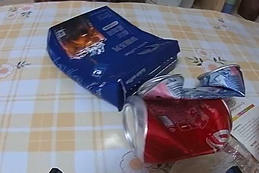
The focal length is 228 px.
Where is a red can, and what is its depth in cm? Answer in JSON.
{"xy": [178, 129], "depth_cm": 18.3}
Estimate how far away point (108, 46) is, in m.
0.308
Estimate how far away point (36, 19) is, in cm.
36.0
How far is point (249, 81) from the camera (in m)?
0.343
